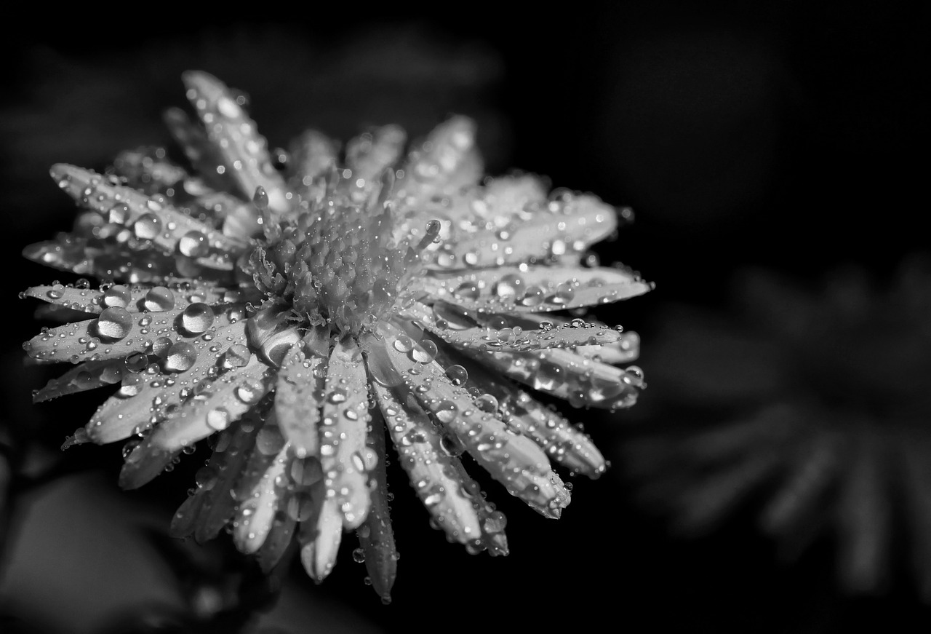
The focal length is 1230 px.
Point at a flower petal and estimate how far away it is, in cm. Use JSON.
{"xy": [534, 287], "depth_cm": 6.0}
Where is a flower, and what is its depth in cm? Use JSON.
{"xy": [335, 328], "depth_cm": 5.8}
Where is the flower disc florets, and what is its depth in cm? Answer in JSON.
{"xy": [338, 259], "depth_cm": 5.9}
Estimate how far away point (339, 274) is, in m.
0.059
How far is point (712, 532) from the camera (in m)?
0.080
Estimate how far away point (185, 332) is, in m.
0.054
